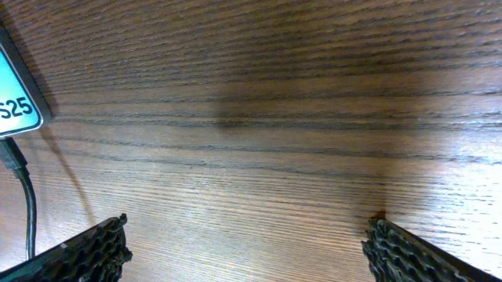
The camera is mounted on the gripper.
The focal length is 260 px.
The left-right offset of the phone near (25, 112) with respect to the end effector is 0.122 metres left.
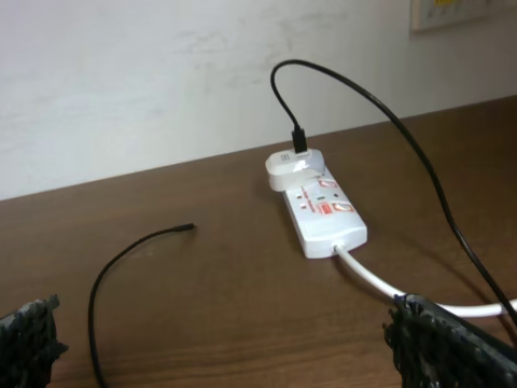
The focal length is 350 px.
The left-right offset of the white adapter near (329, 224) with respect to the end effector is 0.102 metres right.
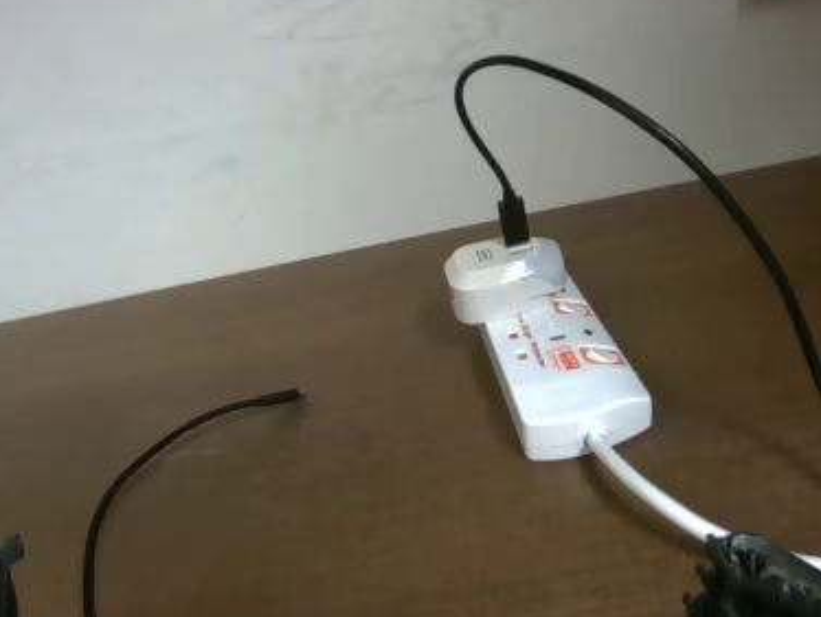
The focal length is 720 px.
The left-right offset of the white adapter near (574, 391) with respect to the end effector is 0.102 metres right.
